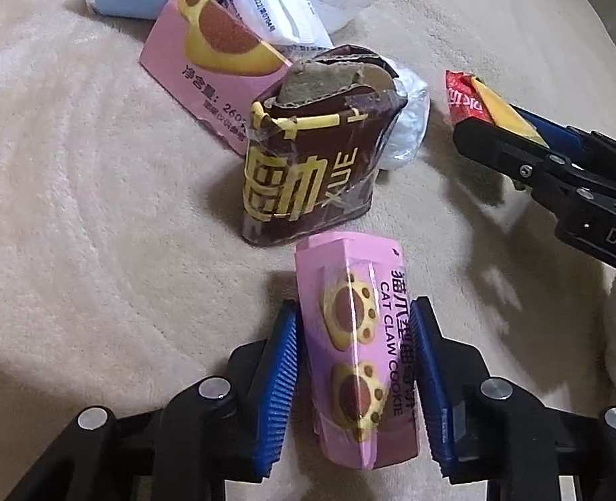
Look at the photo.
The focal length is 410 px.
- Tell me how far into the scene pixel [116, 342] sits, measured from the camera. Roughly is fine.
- 11 cm.
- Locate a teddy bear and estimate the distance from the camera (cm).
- I don't see any teddy bear in this image.
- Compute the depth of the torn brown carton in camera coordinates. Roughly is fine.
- 11 cm.
